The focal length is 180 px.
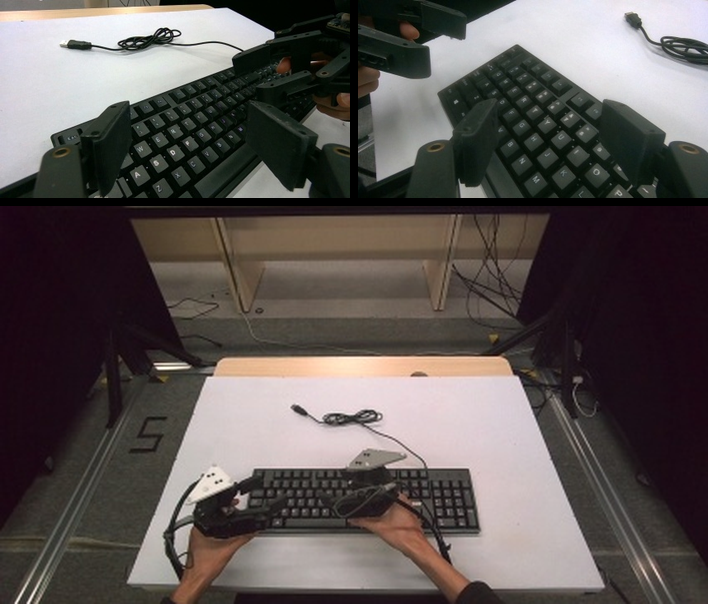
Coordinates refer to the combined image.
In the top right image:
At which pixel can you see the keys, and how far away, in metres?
(539, 111), 0.172 metres

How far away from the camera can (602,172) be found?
128mm

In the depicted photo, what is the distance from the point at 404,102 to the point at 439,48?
120 millimetres

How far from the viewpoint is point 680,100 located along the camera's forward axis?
0.18 m

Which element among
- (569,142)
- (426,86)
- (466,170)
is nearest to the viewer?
(466,170)

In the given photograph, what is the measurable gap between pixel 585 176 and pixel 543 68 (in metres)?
0.12

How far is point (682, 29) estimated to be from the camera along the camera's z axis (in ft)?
0.81

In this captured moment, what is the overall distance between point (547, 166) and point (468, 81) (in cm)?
14.6

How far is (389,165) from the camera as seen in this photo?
7.44 inches

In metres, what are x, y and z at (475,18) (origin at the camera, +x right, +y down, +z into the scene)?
(-0.128, -0.181, 0.401)

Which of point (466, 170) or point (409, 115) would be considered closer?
point (466, 170)

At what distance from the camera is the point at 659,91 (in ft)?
0.62

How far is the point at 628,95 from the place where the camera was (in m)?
0.19

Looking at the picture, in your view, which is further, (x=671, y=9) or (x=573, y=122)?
(x=671, y=9)

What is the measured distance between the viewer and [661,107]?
0.18 meters

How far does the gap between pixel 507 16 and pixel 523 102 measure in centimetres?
24.6

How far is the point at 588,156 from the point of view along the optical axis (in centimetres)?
13.7

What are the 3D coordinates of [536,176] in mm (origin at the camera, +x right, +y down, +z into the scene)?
(2, 59, 136)
